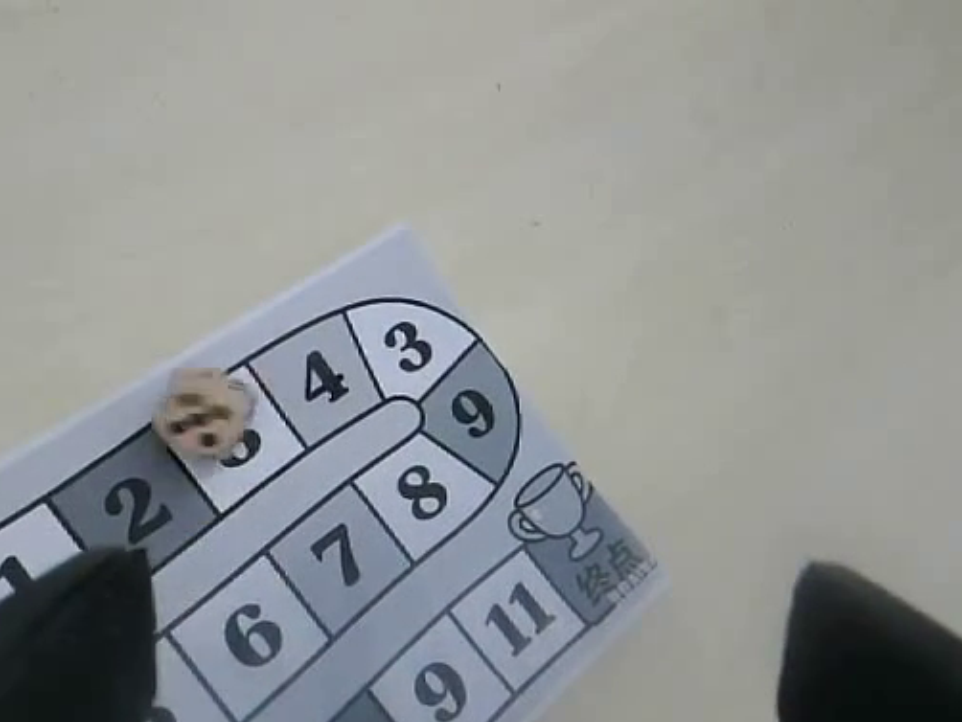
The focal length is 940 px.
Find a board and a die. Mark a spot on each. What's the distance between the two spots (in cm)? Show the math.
Board: pixel (384, 583), depth ≈ 38.9 cm
Die: pixel (202, 420), depth ≈ 37.5 cm
Gap across the image ≈ 9.8 cm
Depth gap = 38.9 − 37.5 = 1.4 cm
Distance = √(gap across the image² + depth gap²) = √(9.8² + 1.4²) = 9.9 cm
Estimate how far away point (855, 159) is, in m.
0.563
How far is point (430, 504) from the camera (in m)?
0.406
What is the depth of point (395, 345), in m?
0.421
